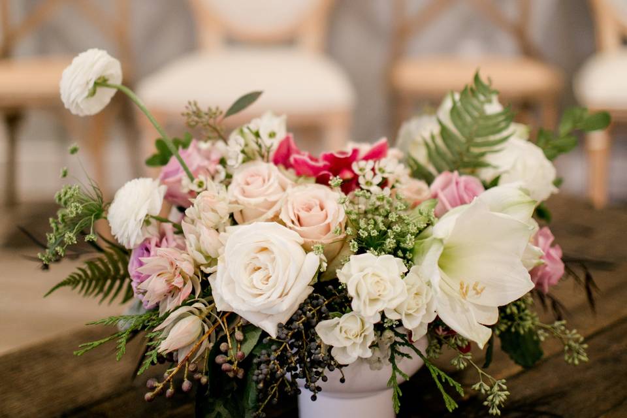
What's the minimum gripper opening that fits around the white rose @ (x=262, y=274)? Use inches. Leave out the unit.
3.4
What's the minimum gripper opening that fits around the white amaryllis flower @ (x=476, y=262)? Use inches. Leave out the unit.
5.2
Please estimate the real-world length of the white chair cushion @ (x=247, y=75), taking its longest visible dimension. Use inches. Leave out the unit.
18.4
What is the distance between the white chair cushion @ (x=247, y=75) and the white amaryllis flower @ (x=476, y=262), measured point to point? Use inches. Leave out the unit.
56.2
Which is the more distant of the white chair cushion @ (x=247, y=75) and the white amaryllis flower @ (x=476, y=262)?
white chair cushion
